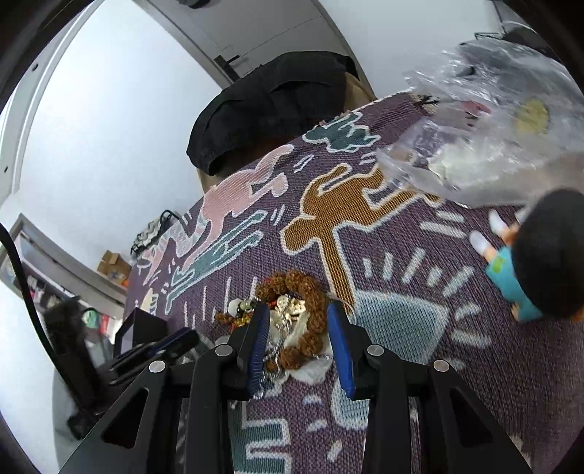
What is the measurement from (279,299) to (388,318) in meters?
0.098

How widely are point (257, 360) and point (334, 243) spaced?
0.149 metres

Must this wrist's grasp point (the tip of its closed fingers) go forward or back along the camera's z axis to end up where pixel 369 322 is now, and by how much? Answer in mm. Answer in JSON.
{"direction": "forward", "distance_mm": 25}

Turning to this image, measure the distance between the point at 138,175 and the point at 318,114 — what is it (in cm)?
170.1

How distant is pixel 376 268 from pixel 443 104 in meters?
0.179

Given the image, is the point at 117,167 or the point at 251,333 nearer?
the point at 251,333

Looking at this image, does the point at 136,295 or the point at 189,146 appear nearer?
the point at 136,295

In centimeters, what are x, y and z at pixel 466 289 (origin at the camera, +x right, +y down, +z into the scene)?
(12.0, 2.7, 12.3)

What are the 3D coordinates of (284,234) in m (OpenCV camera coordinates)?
(-0.012, -0.018, 0.257)

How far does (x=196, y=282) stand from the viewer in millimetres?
315

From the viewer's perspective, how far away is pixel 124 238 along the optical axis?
1.835 meters

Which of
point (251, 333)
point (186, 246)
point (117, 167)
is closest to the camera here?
point (251, 333)

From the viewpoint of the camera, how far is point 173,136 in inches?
51.58

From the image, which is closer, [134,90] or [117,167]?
[134,90]

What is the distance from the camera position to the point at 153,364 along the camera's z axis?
6.6cm

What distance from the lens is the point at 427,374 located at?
59mm

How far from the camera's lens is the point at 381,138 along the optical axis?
0.850ft

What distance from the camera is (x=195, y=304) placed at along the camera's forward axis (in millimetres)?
287

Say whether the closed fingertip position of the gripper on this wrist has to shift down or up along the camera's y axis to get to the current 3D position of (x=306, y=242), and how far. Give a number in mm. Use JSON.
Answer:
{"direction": "up", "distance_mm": 46}

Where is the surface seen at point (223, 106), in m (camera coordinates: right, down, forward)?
(-0.187, -0.376, 0.474)

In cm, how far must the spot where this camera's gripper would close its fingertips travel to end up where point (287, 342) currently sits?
4.7

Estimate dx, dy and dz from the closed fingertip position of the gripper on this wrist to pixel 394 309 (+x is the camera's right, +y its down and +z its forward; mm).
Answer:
(70, 6, 19)

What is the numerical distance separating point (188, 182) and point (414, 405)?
1895 millimetres

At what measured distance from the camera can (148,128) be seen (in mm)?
1201

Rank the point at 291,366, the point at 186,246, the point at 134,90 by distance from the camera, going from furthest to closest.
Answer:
the point at 134,90, the point at 186,246, the point at 291,366

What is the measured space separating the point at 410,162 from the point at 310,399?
0.221 metres

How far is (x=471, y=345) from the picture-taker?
102mm
